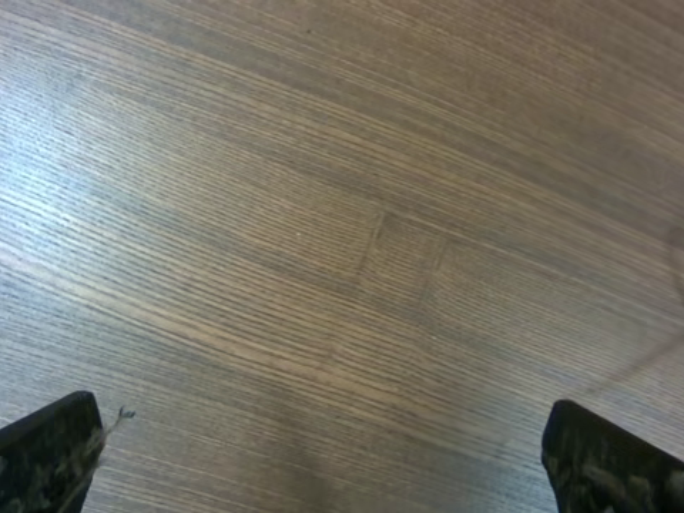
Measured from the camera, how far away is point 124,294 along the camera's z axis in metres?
0.21

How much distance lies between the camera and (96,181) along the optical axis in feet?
0.70

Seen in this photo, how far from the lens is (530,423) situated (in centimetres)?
24.8

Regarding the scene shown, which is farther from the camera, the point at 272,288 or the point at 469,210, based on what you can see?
the point at 469,210

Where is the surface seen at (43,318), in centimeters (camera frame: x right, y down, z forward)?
(-13.5, 2.8, 20.3)

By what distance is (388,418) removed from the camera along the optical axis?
0.760 feet

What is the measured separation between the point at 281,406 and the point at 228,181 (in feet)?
0.37

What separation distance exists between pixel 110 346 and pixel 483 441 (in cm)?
19.1

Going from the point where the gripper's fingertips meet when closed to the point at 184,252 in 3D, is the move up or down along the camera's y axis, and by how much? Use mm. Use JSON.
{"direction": "up", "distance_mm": 36}

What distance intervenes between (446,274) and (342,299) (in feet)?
0.19

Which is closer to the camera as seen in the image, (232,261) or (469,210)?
(232,261)

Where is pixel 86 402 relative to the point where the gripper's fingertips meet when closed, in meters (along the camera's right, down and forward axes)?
(-0.046, -0.005, -0.007)

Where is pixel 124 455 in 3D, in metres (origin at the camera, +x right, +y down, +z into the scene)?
(-0.098, 0.089, 0.204)

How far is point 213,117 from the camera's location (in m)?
0.23

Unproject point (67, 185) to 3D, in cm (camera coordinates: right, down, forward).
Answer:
(-12.9, -3.3, 21.2)

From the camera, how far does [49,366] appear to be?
20.1 cm

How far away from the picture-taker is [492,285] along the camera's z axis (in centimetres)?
25.3

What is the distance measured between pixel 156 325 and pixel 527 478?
205mm

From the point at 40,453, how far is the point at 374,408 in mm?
175

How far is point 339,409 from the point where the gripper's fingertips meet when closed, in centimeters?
13.8

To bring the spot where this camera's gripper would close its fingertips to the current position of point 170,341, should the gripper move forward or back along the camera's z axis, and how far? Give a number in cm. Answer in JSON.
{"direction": "forward", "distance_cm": 11.9}

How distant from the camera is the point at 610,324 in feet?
0.87

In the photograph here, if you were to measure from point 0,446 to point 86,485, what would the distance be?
28 mm

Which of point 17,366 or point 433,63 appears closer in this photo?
point 17,366

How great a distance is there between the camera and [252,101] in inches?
9.29
